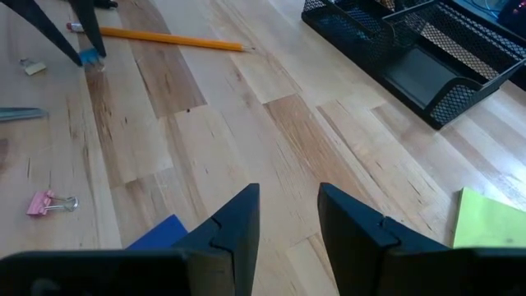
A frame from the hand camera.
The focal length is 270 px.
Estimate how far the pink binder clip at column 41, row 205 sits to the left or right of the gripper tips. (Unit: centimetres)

left 15.2

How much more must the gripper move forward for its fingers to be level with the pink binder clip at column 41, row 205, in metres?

0.046

